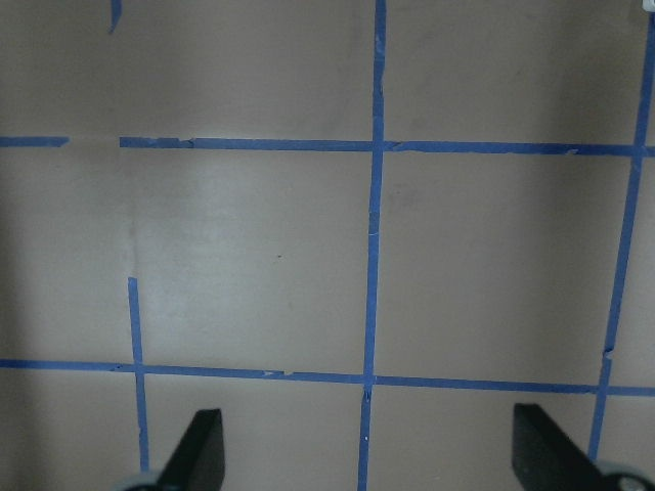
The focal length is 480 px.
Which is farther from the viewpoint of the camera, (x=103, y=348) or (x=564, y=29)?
(x=103, y=348)

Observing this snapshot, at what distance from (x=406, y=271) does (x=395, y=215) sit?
57 millimetres

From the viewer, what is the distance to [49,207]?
18.89 inches

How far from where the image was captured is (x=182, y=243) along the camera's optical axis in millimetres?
479

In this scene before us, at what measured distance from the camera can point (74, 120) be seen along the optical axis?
1.509ft

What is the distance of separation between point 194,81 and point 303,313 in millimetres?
247

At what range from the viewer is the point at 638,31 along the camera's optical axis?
0.411 meters

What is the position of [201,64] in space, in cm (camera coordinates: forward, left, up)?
(44.1, 11.9, 16.8)

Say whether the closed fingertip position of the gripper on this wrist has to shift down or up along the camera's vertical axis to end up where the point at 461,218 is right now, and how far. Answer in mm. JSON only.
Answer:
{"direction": "up", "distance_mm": 84}

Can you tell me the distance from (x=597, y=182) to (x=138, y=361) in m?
0.492

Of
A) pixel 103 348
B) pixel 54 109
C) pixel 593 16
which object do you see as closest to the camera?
pixel 593 16

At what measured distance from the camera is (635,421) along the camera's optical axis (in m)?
0.487

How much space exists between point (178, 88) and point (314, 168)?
148 millimetres

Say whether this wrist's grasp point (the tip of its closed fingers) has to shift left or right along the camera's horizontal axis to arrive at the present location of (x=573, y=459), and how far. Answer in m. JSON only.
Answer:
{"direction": "right", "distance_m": 0.046}

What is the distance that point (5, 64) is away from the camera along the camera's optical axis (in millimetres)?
453

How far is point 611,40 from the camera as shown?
1.357 ft

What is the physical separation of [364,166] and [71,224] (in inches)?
11.89

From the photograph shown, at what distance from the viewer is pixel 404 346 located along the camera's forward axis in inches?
19.13

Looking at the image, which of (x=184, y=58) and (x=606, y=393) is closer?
(x=184, y=58)

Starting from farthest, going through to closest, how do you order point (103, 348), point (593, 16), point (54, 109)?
point (103, 348)
point (54, 109)
point (593, 16)

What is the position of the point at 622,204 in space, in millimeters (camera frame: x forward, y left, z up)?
(442, -273, 39)

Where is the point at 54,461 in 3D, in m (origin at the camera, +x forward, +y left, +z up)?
(0.543, 0.315, -0.249)

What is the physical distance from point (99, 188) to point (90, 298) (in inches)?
4.59

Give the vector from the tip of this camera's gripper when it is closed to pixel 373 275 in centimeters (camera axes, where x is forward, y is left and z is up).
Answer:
(31.2, -3.1, 2.8)

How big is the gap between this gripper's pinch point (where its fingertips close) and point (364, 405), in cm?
36.1

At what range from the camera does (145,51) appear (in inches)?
17.41

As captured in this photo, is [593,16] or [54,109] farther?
[54,109]
